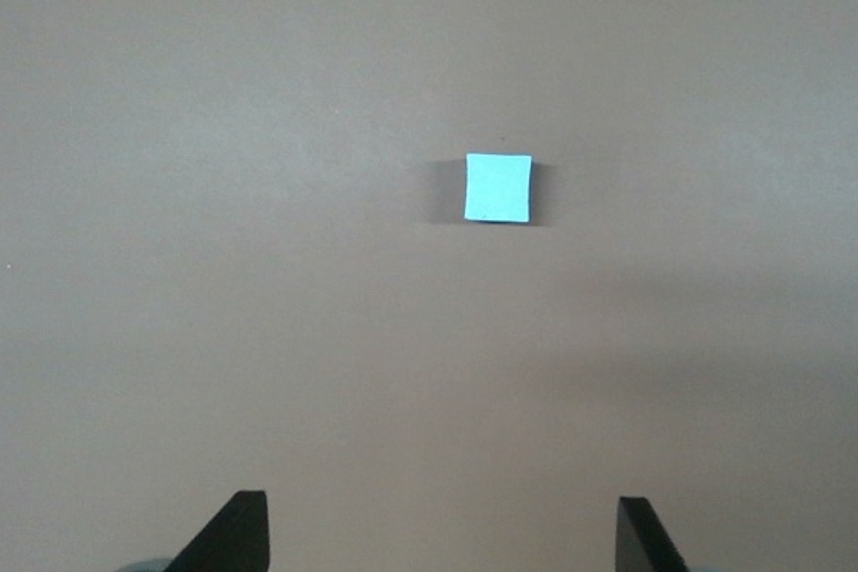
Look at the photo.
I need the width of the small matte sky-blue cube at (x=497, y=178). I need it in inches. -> 2.2 in.
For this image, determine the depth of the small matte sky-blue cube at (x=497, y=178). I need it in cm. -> 54.7 cm.
